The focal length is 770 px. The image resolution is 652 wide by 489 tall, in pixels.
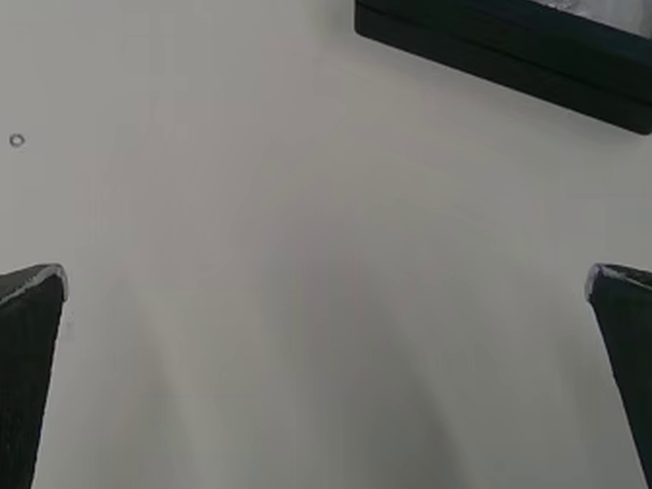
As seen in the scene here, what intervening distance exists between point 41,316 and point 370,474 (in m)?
0.07

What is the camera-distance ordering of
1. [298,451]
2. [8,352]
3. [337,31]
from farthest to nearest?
[337,31] → [298,451] → [8,352]

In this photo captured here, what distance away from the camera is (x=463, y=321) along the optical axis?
146 millimetres

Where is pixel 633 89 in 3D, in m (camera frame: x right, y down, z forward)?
(0.060, -0.031, 0.154)

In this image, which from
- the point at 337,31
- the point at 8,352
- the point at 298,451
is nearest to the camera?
the point at 8,352

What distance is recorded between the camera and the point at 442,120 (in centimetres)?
16.5

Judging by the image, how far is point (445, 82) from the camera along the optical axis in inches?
6.66

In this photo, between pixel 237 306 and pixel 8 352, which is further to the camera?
pixel 237 306

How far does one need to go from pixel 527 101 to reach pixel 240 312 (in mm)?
77

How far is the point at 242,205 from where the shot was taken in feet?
0.51

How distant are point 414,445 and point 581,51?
8.1 centimetres

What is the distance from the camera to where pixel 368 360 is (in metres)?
0.14

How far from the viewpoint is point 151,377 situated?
0.14 metres

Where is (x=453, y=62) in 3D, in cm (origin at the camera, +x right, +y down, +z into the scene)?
(2.8, -4.0, 16.8)

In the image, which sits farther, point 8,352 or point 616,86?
point 616,86

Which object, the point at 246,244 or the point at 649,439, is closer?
the point at 649,439

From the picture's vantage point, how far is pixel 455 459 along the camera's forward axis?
0.14 m

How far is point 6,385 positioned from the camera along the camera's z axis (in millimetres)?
77

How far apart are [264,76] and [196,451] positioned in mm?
82

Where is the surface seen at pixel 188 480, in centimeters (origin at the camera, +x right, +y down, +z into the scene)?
(-2.4, 4.1, 13.3)

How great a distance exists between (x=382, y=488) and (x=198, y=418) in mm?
34

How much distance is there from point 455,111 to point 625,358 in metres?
0.08

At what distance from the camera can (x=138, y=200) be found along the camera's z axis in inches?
6.12
